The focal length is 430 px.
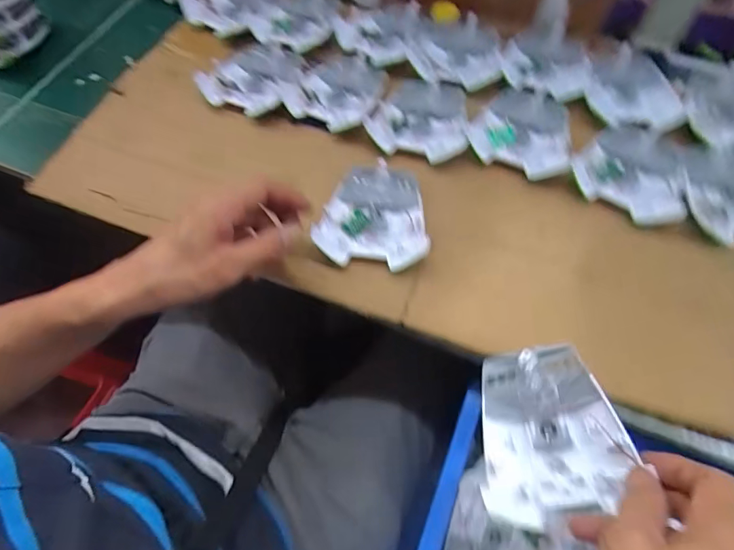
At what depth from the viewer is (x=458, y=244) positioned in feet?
1.345

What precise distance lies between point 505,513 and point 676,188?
1.084ft

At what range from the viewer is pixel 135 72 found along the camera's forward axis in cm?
51.0

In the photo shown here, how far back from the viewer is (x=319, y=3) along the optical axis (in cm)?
53.7

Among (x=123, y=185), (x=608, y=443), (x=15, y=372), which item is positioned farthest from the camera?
(x=123, y=185)

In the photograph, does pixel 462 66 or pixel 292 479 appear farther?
pixel 462 66

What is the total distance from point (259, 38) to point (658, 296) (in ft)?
1.624

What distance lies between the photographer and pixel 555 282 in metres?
0.387

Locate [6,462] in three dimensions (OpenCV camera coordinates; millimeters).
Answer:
(-216, 112, 263)

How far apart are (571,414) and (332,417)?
266 millimetres

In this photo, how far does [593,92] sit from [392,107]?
0.705 ft

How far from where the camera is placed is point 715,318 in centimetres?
36.4

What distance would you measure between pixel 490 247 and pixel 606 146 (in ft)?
0.533

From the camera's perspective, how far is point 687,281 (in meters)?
0.377

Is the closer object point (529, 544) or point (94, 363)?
point (529, 544)

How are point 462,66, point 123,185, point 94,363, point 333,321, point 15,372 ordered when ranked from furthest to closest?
point 94,363 → point 333,321 → point 462,66 → point 123,185 → point 15,372

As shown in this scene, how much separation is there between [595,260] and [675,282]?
0.066 metres

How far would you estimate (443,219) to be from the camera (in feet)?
1.382

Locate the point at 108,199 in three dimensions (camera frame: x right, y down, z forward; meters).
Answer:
(-0.258, -0.076, 0.435)

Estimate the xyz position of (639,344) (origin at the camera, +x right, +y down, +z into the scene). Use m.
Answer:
(0.227, 0.058, 0.361)

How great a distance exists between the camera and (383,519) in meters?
0.415

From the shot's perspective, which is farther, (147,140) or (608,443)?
(147,140)

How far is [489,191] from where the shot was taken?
0.426 m
